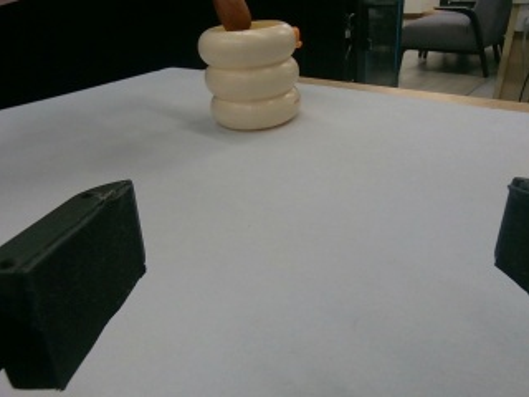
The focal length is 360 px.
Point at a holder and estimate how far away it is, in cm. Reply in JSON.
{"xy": [253, 78], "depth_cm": 35.5}
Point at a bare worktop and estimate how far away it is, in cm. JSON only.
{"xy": [357, 205], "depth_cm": 25.0}
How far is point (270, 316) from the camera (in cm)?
17.5
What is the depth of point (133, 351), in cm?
16.5
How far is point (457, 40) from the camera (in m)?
3.047
